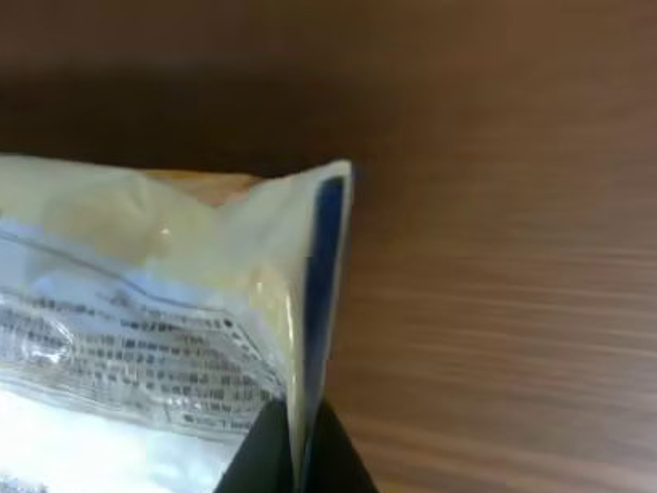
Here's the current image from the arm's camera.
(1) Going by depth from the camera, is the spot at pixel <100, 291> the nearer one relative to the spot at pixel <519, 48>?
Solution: no
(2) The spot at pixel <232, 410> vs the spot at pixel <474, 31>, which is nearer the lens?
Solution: the spot at pixel <474, 31>
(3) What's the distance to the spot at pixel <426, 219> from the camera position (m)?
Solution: about 0.125 m
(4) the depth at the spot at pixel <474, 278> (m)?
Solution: about 0.124 m
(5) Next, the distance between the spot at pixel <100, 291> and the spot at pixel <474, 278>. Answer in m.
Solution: about 0.101 m
